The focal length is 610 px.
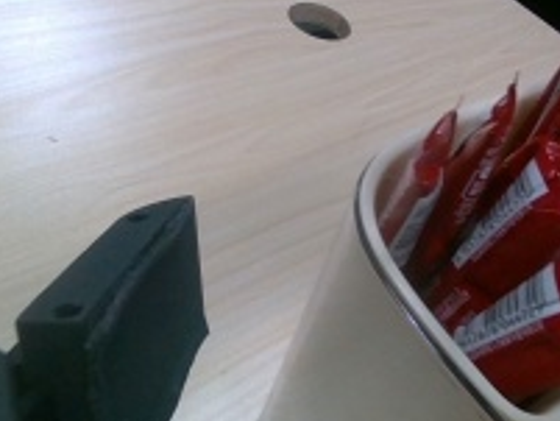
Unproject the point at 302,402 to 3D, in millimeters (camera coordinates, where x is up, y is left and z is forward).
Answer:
(-58, -7, 183)

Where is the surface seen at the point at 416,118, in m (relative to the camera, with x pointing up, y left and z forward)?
(0.062, -0.093, 0.402)

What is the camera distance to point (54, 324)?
6.5 centimetres

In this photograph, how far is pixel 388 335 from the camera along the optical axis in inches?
5.20

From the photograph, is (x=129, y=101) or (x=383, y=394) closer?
(x=383, y=394)

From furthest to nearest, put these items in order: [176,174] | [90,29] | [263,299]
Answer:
1. [90,29]
2. [176,174]
3. [263,299]

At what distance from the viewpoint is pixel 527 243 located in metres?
0.141

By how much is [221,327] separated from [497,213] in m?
0.149

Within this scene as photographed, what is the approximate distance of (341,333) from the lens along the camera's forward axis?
0.151 m

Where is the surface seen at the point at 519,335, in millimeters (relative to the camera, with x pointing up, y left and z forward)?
(-28, -53, 128)

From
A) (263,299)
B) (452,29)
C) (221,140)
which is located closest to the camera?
(263,299)

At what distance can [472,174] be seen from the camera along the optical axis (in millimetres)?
146

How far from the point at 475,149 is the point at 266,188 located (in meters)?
0.190

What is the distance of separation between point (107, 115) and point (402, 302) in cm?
24.9

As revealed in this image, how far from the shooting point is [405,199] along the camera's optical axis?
0.128 m

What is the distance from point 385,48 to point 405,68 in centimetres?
2.4

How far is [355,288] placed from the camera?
0.459 feet

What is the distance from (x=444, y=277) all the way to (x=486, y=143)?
42 millimetres

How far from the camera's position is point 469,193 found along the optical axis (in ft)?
0.497

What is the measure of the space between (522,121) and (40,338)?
155mm

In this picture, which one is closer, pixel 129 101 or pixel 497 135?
pixel 497 135

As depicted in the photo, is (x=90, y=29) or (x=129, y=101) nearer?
(x=129, y=101)

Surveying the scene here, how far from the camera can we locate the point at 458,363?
4.63 inches
